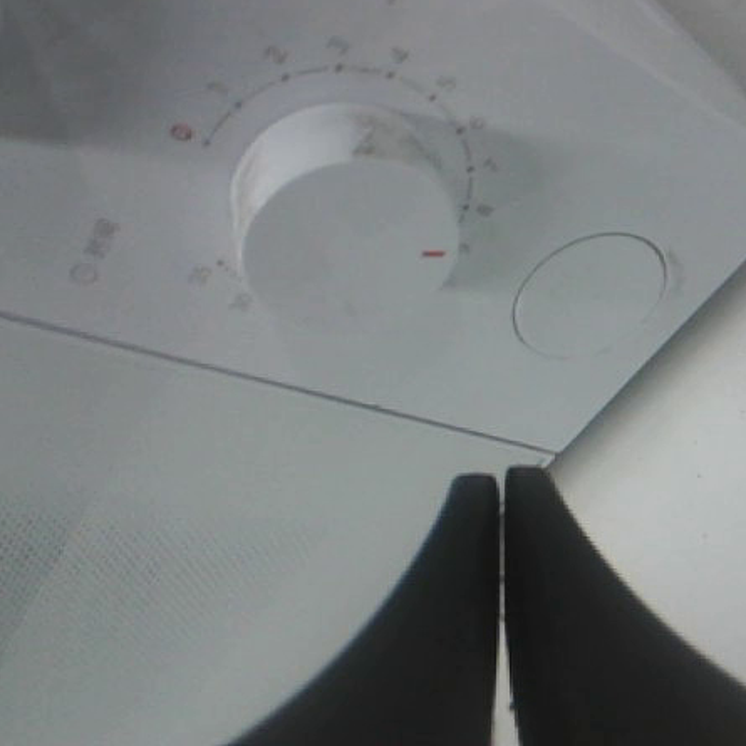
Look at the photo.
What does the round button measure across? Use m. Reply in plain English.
Something like 0.034 m.
